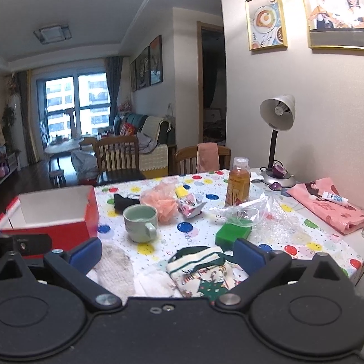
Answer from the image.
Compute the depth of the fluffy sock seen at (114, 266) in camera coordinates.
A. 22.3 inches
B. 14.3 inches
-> B.
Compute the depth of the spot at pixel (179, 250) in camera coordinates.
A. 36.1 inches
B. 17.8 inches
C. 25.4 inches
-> B.
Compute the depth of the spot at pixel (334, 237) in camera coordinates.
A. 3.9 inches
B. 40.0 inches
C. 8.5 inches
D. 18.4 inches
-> D.
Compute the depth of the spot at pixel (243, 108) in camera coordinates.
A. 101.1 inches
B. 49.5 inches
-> B.
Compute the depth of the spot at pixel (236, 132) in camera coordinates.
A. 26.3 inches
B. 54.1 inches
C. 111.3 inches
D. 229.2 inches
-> B.
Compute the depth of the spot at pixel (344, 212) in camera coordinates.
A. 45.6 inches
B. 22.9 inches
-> B.
